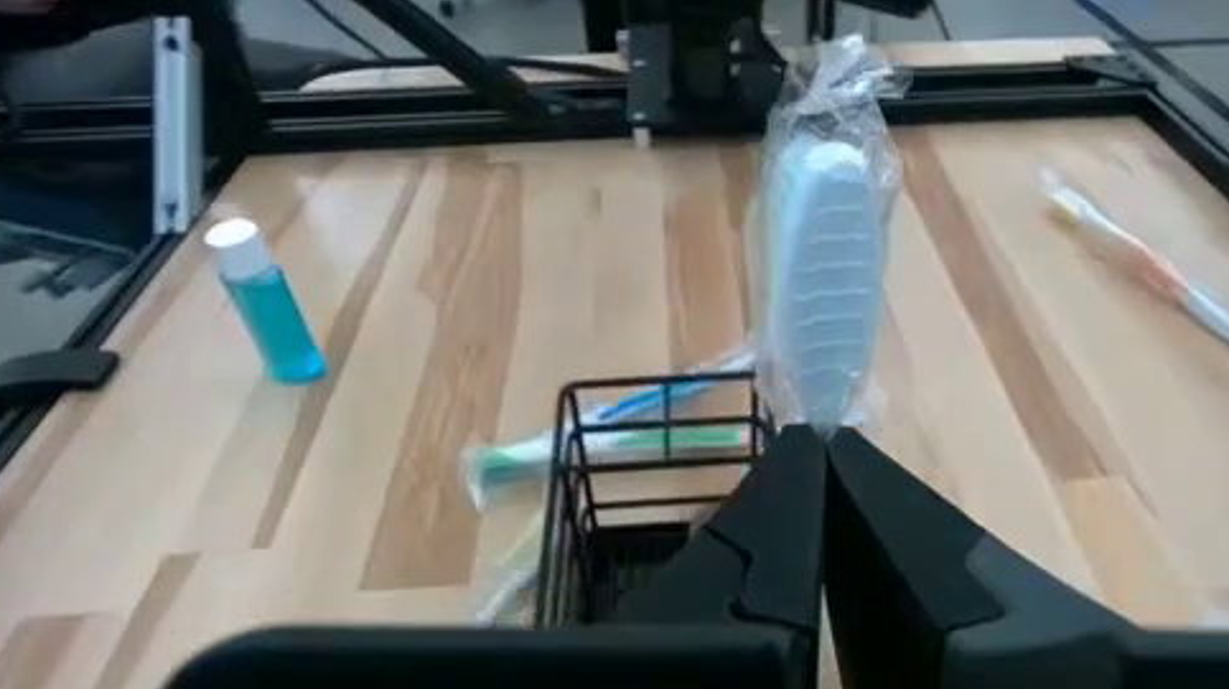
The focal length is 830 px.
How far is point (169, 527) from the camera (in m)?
0.36
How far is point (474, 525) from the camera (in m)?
0.37
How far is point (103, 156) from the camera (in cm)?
62.2
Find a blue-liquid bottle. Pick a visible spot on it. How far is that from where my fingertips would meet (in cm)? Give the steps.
Where the fingertips would meet: at (821, 459), depth ~ 10.9 cm
Blue-liquid bottle: at (250, 275), depth ~ 39.6 cm
Forward = object depth - fingertip depth = 39.6 - 10.9 = 28.7 cm
Right of the fingertips ~ -24.7 cm
Down from the fingertips ~ -3.9 cm
Straight-line distance = sqrt(forward**2 + right**2 + down**2) = sqrt(28.7**2 + (-24.7)**2 + (-3.9)**2) = 38.1 cm
